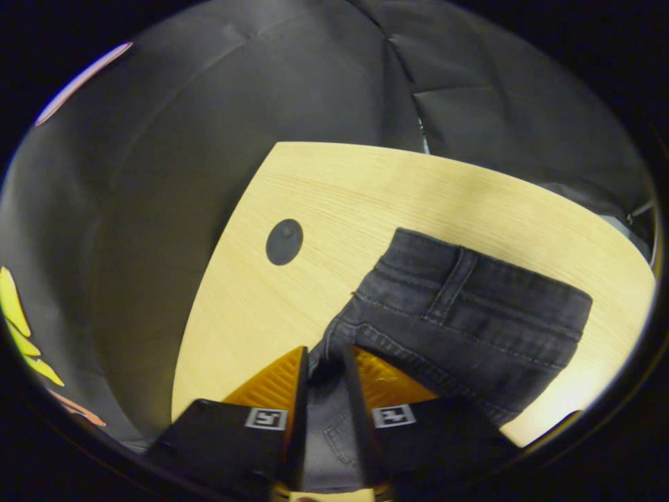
(1) Which of the point at <458, 166> and the point at <184, 386> is at the greater distance from the camera?
Solution: the point at <184, 386>
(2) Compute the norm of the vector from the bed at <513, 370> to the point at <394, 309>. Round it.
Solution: No bed in view, so I can't say.
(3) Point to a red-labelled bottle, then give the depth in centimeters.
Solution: I can't find the red-labelled bottle in this picture.
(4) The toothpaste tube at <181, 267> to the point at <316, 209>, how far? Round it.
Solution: I can't answer that: there isn't a toothpaste tube in the photo.
(5) how far apart the jeans at <468, 314> and the point at <478, 172>
Round it.
Solution: 13 cm
